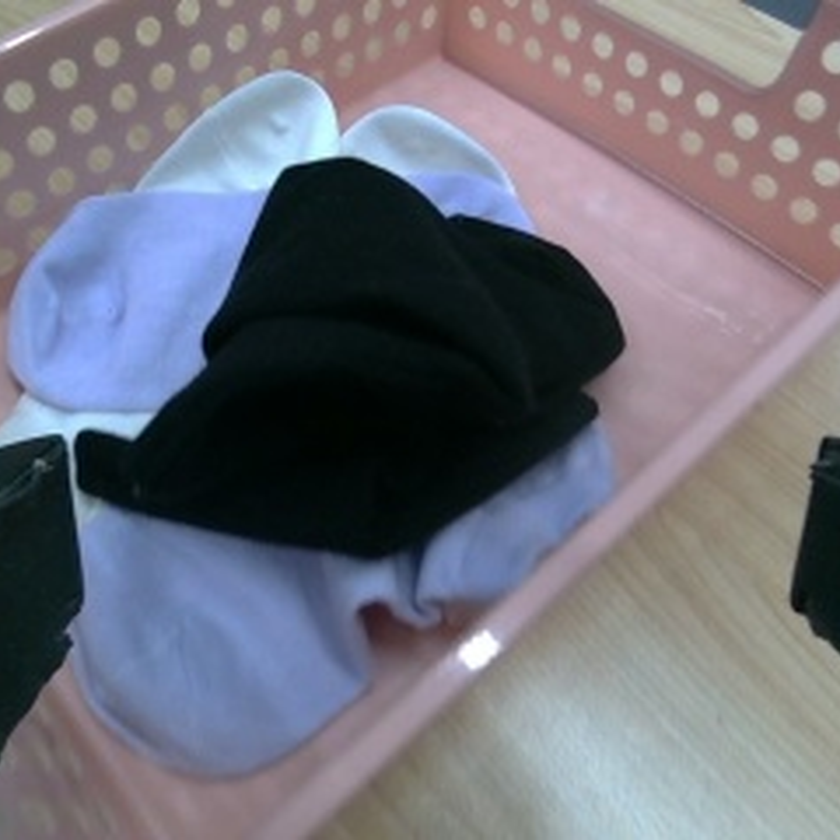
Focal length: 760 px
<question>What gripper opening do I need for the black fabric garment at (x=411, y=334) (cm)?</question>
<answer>8.1</answer>
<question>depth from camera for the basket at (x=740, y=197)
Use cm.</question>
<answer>26.2</answer>
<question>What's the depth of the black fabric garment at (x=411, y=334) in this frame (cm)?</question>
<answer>16.9</answer>
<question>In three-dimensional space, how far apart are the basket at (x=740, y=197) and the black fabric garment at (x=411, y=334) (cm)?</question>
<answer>16.2</answer>
